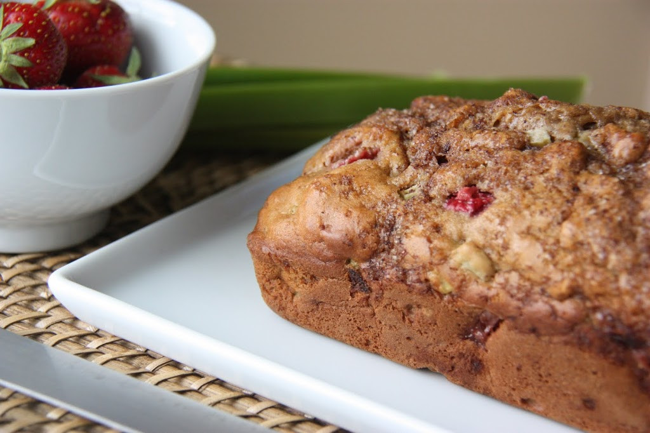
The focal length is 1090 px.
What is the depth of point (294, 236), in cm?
44.7
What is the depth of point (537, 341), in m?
0.412
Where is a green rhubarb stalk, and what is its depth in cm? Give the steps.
Position in the image: (343, 101)
Opposite edges: (196, 110), (583, 81)
Size in the image = sqrt((583 - 196)^2 + (110 - 81)^2) = 388 px
Actual size: about 22.2 cm
Depth = focal length * actual size / size in the image = 1090 * 22.2 / 388 = 62.4 cm
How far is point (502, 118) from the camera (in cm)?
45.4
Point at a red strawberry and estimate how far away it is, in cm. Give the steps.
Position in the image: (110, 73)
Opposite edges: (74, 84), (139, 65)
Size in the image = sqrt((139 - 74)^2 + (84 - 65)^2) = 68 px
Actual size: about 3.2 cm
Depth = focal length * actual size / size in the image = 1090 * 3.2 / 68 = 51.3 cm
